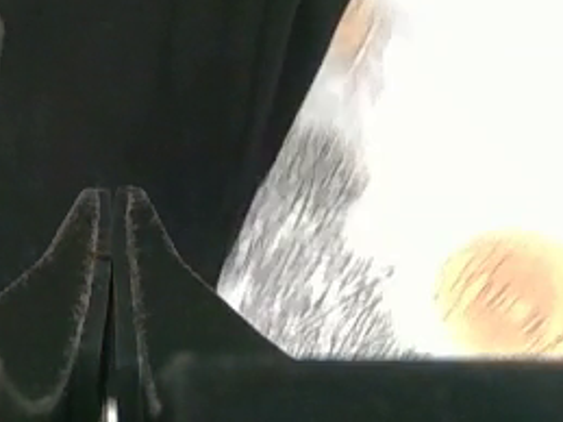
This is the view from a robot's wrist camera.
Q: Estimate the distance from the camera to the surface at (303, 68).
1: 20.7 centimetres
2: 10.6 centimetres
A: 1
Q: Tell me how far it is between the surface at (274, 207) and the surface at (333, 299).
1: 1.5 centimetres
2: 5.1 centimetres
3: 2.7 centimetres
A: 3
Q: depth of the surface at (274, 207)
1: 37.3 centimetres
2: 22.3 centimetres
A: 2
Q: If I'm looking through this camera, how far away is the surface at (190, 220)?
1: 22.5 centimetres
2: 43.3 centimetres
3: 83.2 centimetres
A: 1
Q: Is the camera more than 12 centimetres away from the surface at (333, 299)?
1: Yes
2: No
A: 1
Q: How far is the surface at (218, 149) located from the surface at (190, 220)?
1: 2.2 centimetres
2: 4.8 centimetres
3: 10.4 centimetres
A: 1
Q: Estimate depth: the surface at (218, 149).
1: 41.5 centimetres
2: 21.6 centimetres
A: 2
